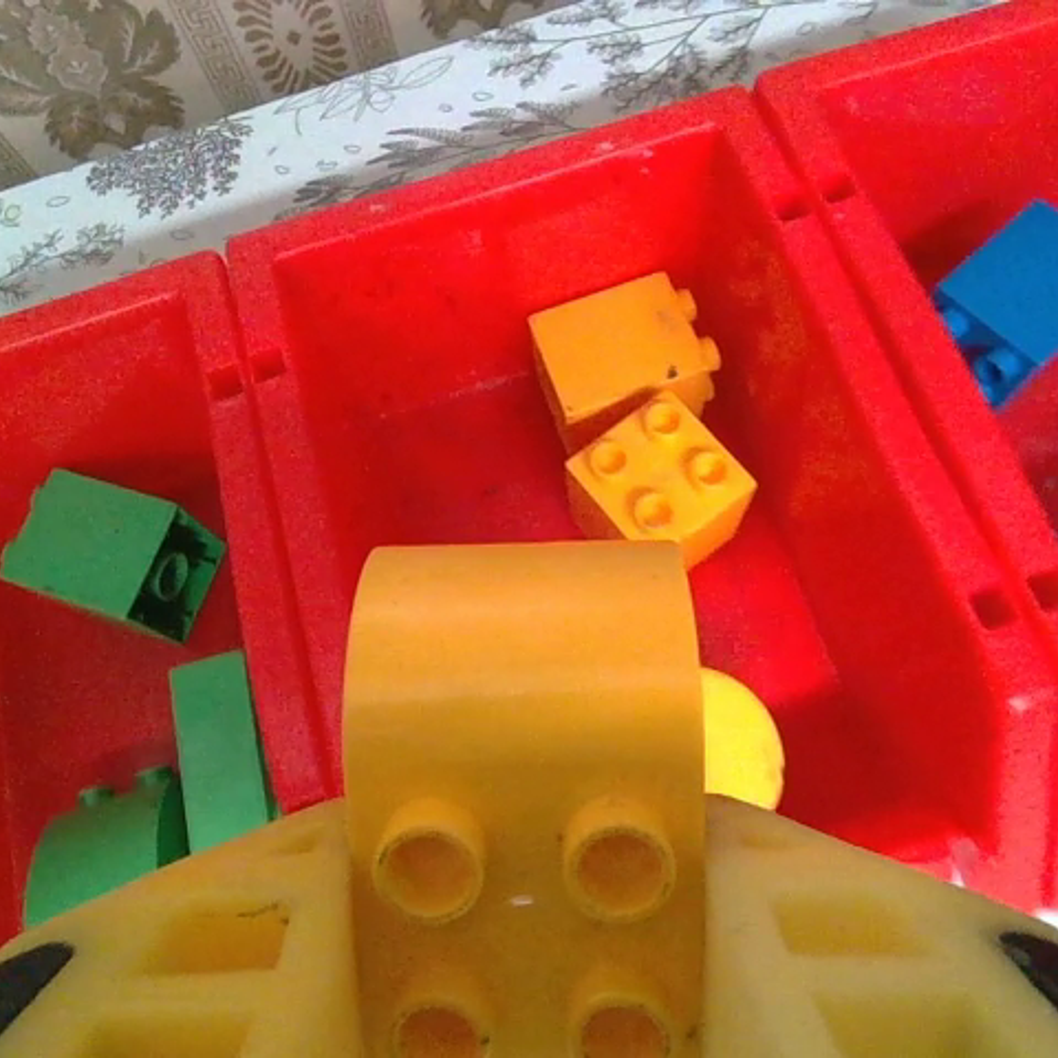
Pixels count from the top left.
Query: Image question: is the yellow brick at (x=523, y=684) up or down from the yellow lego at (x=655, y=479)?
Result: down
Query: When the yellow lego at (x=655, y=479) is moved to the green lego at (x=106, y=549), does it go right or left in the photo?
Result: left
Query: Considering the gripper fingers open to 1.5 cm, is the green lego at (x=106, y=549) narrow enough to fit between them? (yes/no)
Result: no
Query: Judging by depth from the camera, is the green lego at (x=106, y=549) closer or farther than the yellow brick at (x=523, y=684)?
Result: farther
